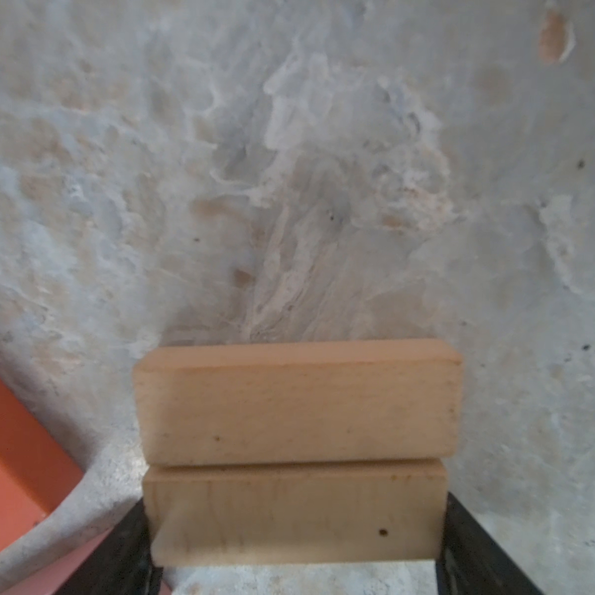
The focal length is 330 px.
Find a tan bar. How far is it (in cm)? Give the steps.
Position in the image: (292, 536)
Edges: (148, 517), (445, 509)
Size in pixels = √((445 − 148)² + (517 − 509)²) = 297 px
Actual size ≈ 7.2 cm
Distance from the camera = focal length × actual size ÷ size in pixels = 330 × 7.2 ÷ 297 = 8.0 cm
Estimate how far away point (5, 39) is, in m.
0.074
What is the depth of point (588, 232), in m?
0.083
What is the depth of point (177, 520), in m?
0.080
